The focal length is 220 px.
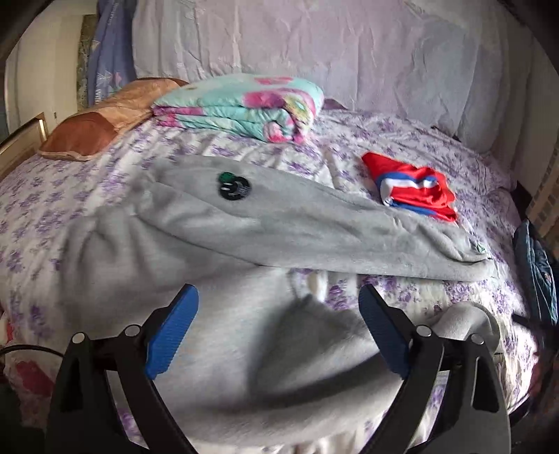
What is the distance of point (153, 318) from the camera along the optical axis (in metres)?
0.074

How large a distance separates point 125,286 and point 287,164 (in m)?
0.325

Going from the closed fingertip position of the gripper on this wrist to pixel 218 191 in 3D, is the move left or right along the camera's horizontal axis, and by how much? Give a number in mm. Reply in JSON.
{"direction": "left", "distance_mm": 72}

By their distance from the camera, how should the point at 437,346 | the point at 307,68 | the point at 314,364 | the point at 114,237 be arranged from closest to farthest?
the point at 437,346
the point at 314,364
the point at 114,237
the point at 307,68

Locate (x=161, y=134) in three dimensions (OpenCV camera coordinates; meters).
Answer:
(-0.290, -0.238, 0.440)

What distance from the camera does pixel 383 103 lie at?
66.1 centimetres

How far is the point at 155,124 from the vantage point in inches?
18.75

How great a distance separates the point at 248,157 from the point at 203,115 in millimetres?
218

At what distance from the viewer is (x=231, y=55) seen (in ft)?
2.108

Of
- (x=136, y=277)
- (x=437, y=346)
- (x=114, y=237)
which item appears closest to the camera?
(x=437, y=346)

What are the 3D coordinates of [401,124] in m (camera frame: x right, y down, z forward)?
(0.466, -0.400, 0.645)

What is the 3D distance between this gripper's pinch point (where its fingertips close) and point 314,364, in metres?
0.070

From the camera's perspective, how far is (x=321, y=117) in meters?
0.695

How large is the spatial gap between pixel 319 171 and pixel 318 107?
35.9cm

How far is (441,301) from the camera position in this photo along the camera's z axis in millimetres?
224

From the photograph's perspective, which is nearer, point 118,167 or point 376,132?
point 118,167

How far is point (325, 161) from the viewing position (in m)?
0.451

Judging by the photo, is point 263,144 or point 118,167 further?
point 263,144

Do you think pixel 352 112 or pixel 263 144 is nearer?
pixel 263 144

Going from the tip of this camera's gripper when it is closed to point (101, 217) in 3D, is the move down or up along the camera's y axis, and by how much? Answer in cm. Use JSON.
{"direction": "up", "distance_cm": 5.4}

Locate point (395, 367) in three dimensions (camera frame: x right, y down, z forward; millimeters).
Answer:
(45, 53, 61)

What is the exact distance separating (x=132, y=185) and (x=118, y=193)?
30 millimetres

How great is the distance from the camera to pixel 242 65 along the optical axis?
0.677 metres

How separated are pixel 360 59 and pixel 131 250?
905 millimetres

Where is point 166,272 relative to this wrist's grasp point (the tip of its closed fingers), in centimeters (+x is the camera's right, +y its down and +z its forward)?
(-11.5, 0.8, 6.6)

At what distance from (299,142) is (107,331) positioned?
1.633 ft

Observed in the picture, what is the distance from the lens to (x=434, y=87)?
0.521 metres
